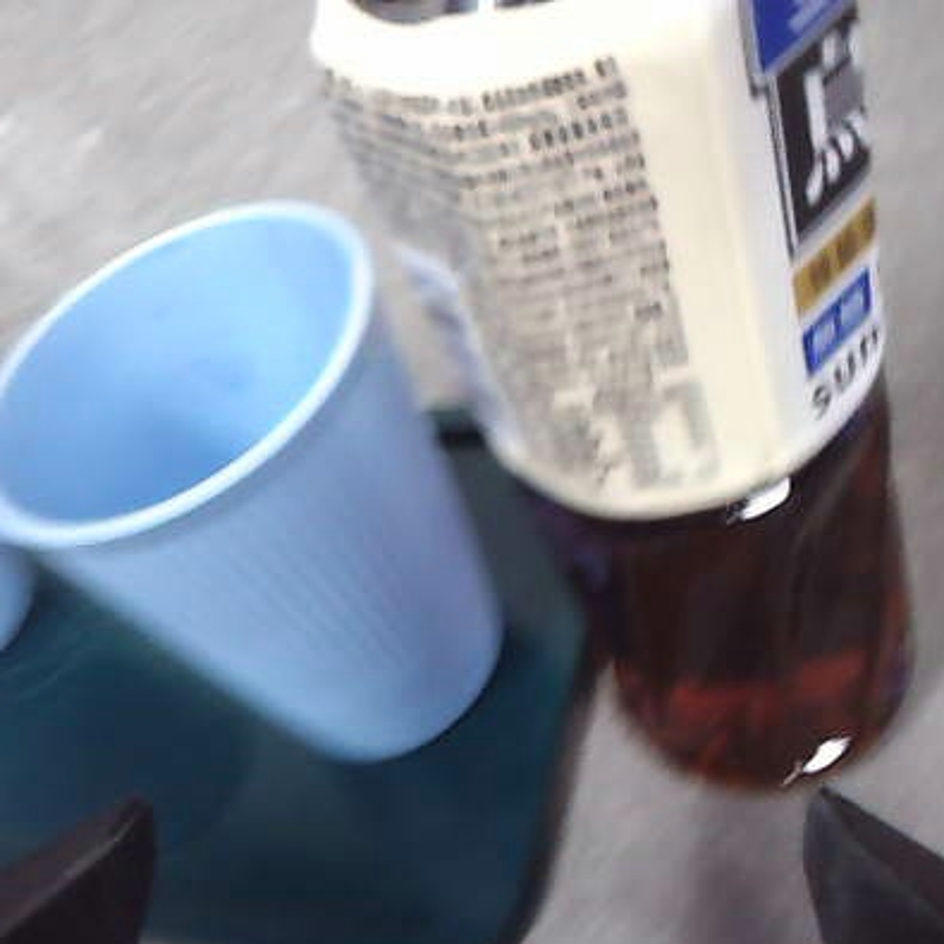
[request] How long do you think the blue cup seen at column 201, row 436 is (cm)? Reply in plain English.
[reply] around 11.4 centimetres
[request] need distance the bottle seen at column 620, row 189 to the blue cup seen at column 201, row 436
In cm, please. Reply in plain English.
[reply] approx 16.1 centimetres
[request] Of the two, the bottle and the blue cup seen at column 201, row 436, which one is farther back? Reply in plain English.
[reply] The more distant is the blue cup.
